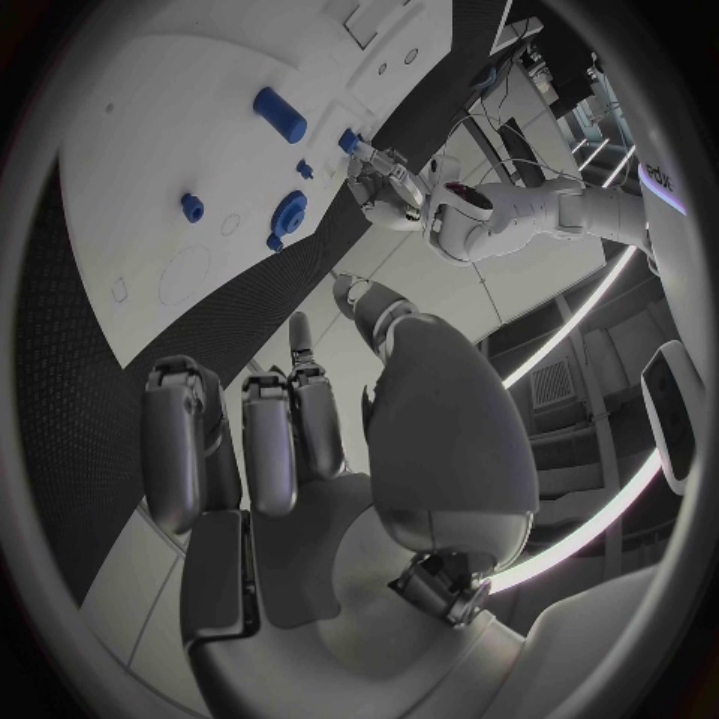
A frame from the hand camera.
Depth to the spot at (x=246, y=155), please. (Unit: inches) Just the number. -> 4.9
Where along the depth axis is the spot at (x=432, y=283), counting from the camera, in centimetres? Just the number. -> 130.7
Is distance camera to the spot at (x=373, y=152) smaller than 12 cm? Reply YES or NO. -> NO
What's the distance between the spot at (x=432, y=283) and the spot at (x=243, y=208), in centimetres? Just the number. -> 134.4
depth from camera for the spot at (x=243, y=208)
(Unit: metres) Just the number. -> 0.175
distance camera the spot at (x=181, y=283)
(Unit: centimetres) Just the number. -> 16.6
